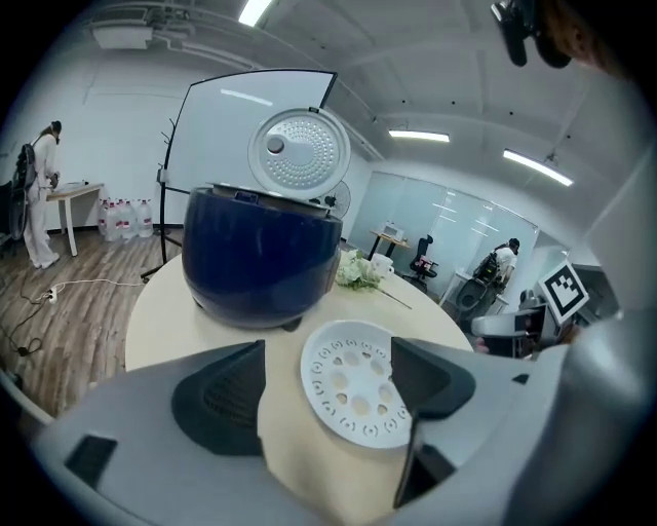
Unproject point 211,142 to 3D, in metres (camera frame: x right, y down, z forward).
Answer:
(-1.868, -1.979, 1.725)

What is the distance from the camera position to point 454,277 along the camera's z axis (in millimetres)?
2085

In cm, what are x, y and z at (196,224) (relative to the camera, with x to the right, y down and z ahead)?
(-15.4, -4.8, 14.5)

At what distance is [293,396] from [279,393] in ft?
0.059

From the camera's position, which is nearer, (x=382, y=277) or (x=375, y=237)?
(x=382, y=277)

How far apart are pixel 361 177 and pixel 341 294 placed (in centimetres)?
464.3

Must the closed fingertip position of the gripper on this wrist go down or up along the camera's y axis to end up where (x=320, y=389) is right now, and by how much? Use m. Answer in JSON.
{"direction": "down", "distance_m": 0.118}

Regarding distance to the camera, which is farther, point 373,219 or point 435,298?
point 373,219

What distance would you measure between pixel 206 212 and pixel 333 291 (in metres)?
0.380

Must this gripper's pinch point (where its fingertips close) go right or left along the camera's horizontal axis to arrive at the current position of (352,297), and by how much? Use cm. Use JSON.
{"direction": "right", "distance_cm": 6.4}

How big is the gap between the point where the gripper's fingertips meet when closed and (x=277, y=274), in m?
0.107

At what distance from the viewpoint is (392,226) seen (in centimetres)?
314.8

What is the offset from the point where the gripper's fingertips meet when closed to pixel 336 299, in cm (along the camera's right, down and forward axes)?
(1.3, 4.1, 31.6)

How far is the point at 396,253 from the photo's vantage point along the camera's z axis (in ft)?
12.484

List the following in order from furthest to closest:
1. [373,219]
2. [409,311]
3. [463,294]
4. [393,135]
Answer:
[373,219] > [393,135] > [463,294] > [409,311]

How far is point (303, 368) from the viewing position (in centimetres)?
17.7

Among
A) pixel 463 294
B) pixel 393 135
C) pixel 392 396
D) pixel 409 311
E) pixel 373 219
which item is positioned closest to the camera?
pixel 392 396

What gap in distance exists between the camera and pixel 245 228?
0.148 m

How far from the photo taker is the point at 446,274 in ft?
9.837

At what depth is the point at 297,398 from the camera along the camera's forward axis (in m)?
0.167

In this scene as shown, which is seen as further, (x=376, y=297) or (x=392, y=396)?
(x=376, y=297)

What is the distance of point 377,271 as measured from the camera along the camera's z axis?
0.696 m

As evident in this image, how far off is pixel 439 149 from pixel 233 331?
4826mm

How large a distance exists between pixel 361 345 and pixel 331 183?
391mm

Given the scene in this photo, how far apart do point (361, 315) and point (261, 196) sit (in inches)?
13.81

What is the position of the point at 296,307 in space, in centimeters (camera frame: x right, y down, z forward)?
(-4.9, 6.2, 22.3)

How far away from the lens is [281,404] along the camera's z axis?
154 mm
